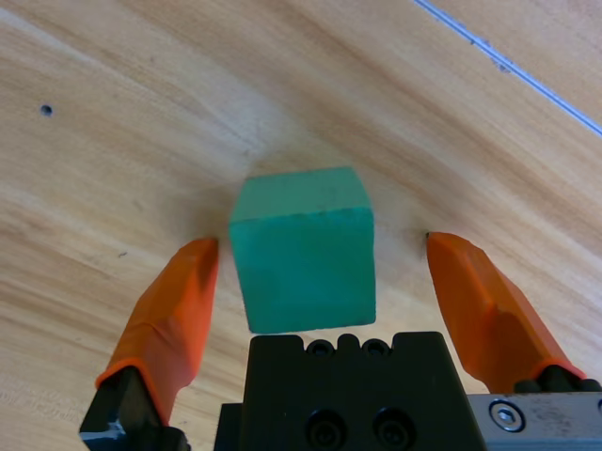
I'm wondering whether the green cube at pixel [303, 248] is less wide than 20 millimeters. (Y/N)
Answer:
N.
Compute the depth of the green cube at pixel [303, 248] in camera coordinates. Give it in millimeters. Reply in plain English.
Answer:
The green cube at pixel [303, 248] is at a depth of 104 millimeters.
